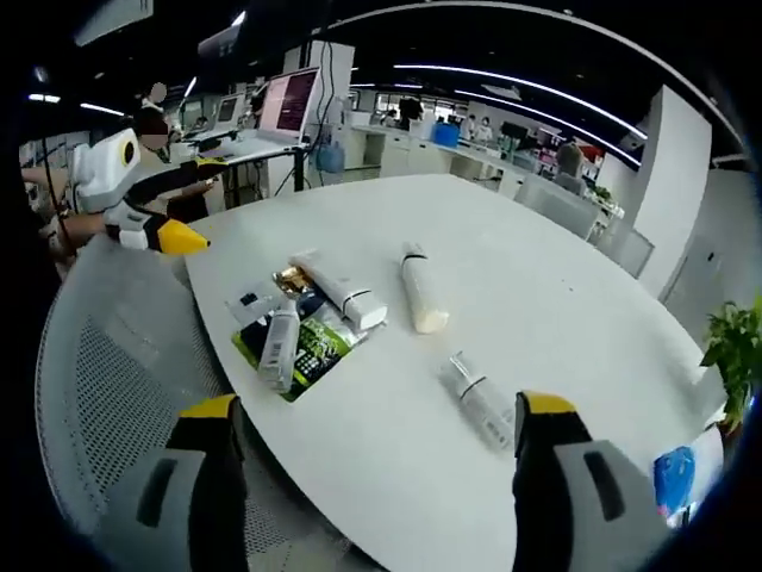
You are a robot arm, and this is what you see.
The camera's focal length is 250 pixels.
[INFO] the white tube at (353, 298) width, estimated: 0.037 meters
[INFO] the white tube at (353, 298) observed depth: 0.297 meters
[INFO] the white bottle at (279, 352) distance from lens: 0.215 meters
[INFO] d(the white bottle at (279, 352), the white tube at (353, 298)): 0.113 meters
